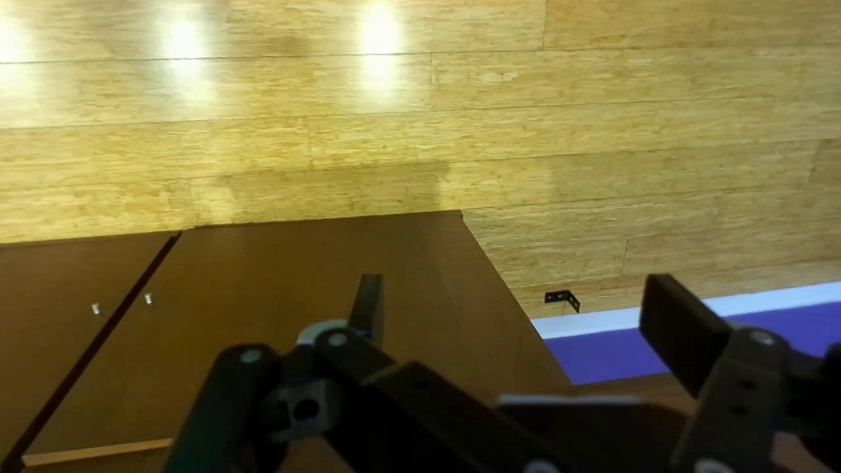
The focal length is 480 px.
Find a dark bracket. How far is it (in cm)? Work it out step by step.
Location: (559, 296)
Edge pixels: (545, 293), (580, 303)
Size in the image = √((580 − 545)² + (303 − 293)²) = 36 px
True size ≈ 12.2 cm
Depth = focal length × true size / size in the image = 480 × 12.2 / 36 = 162.7 cm
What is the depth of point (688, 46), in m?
1.321
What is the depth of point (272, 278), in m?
1.001
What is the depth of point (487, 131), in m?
1.314
